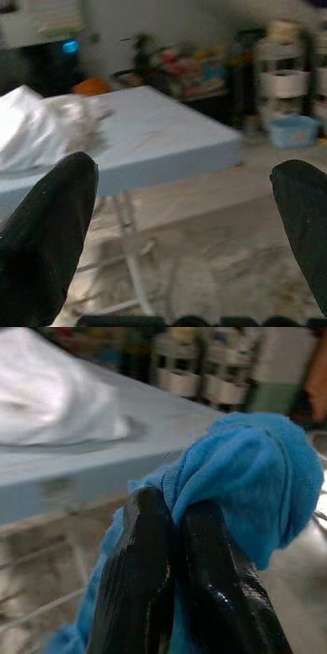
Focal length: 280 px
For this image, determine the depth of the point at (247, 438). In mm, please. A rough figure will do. 81 millimetres
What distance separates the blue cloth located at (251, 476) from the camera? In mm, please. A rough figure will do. 84 millimetres
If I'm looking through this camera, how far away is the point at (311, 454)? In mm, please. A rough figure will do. 88 millimetres
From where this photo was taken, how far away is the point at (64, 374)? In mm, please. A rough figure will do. 345 millimetres
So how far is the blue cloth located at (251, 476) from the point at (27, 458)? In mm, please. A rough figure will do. 288 millimetres
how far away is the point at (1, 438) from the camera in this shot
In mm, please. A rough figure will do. 302 millimetres
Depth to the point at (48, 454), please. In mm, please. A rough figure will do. 322 millimetres
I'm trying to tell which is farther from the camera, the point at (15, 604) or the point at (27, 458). the point at (15, 604)
